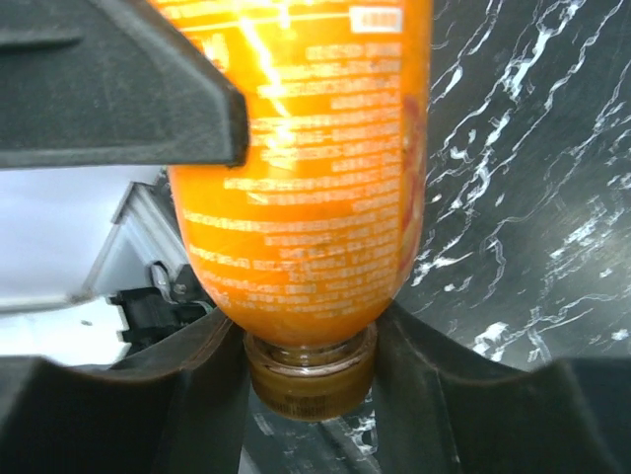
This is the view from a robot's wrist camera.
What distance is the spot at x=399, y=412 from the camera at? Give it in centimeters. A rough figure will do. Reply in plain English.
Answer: The spot at x=399, y=412 appears at a camera distance of 9 cm.
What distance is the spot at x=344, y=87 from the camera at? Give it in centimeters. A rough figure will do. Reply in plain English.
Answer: The spot at x=344, y=87 appears at a camera distance of 7 cm.
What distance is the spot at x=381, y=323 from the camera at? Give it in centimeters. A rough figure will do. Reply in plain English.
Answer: The spot at x=381, y=323 appears at a camera distance of 11 cm.
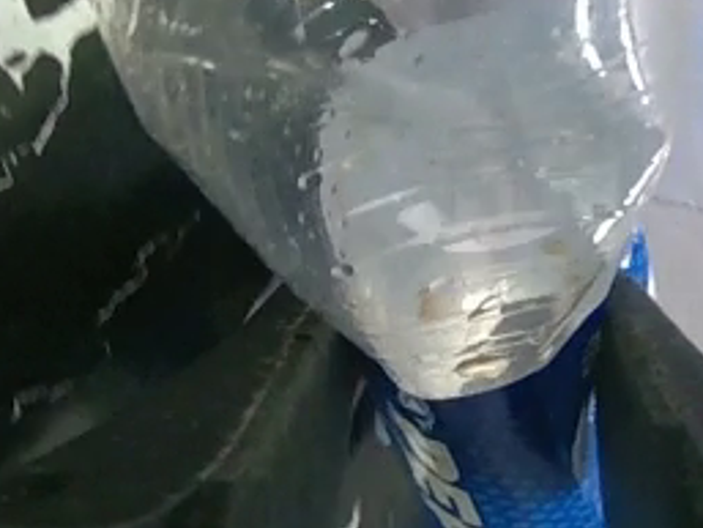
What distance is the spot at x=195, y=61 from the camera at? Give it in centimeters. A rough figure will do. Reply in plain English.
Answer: The spot at x=195, y=61 appears at a camera distance of 10 cm.
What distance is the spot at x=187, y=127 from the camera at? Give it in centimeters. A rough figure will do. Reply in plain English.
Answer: The spot at x=187, y=127 appears at a camera distance of 11 cm.
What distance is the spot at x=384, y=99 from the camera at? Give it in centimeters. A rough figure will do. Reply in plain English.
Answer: The spot at x=384, y=99 appears at a camera distance of 10 cm.
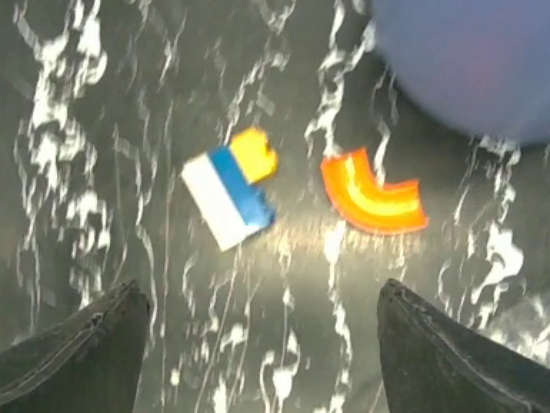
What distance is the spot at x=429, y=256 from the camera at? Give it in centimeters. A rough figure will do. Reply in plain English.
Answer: The spot at x=429, y=256 appears at a camera distance of 42 cm.
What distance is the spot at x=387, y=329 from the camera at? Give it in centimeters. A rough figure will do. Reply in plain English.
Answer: The spot at x=387, y=329 appears at a camera distance of 13 cm.
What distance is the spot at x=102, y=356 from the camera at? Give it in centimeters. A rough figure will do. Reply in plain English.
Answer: The spot at x=102, y=356 appears at a camera distance of 11 cm.
